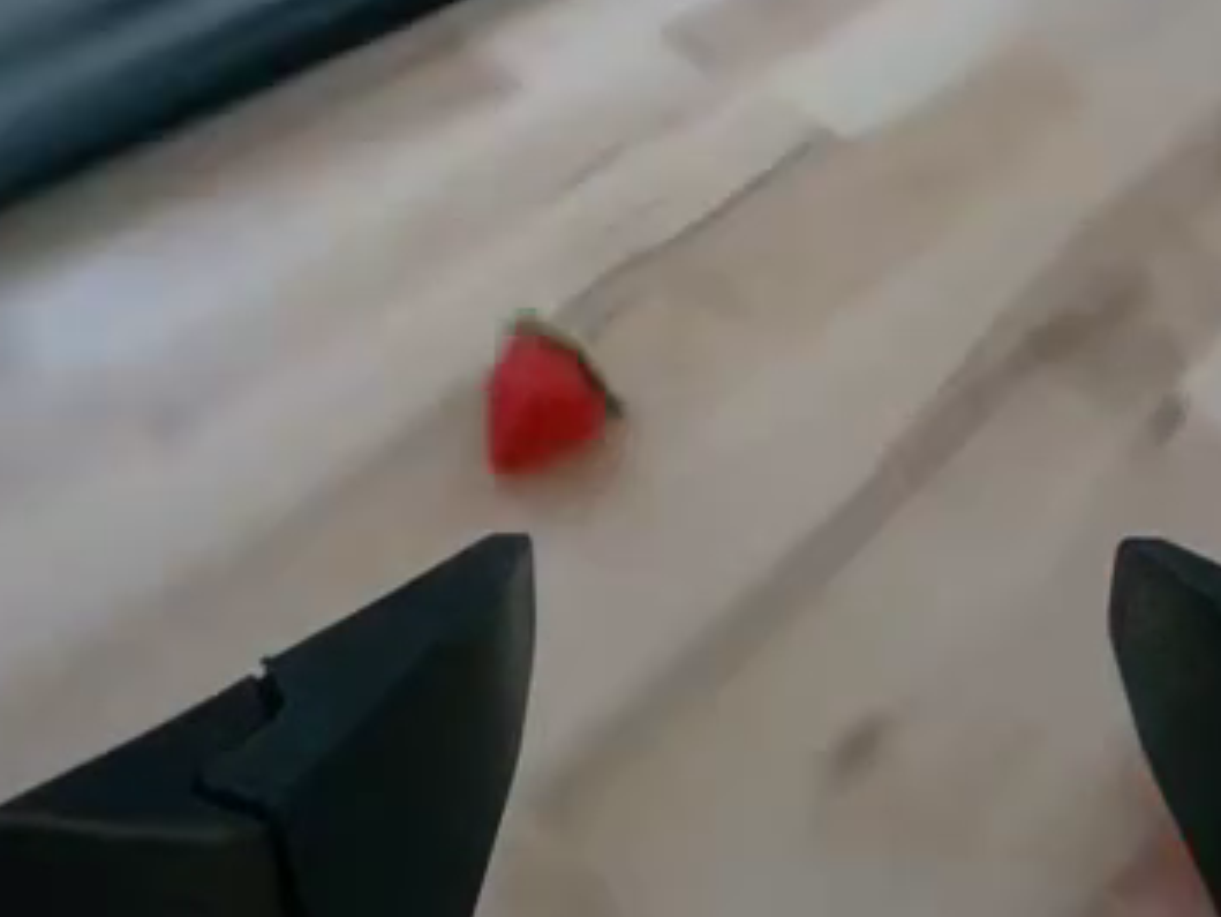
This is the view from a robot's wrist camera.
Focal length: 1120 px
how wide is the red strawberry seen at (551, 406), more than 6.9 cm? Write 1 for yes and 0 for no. 0
